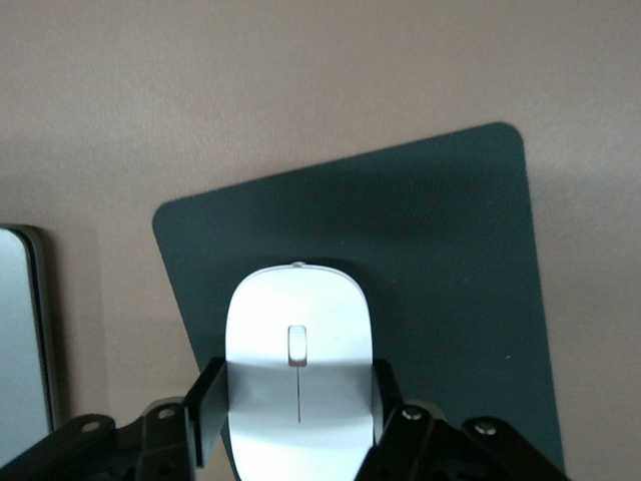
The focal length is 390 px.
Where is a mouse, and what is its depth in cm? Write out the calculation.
Position in the image: (298, 326)
Opposite edges: (228, 372), (372, 370)
Size in the image = √((372 − 228)² + (372 − 370)²) = 144 px
Actual size ≈ 5.4 cm
Depth = focal length × actual size ÷ size in the image = 390 × 5.4 ÷ 144 = 14.6 cm
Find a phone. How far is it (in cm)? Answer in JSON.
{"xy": [27, 373], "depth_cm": 17.1}
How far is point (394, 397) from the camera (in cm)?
12.7
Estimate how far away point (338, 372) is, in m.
0.144
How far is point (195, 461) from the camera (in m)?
0.117
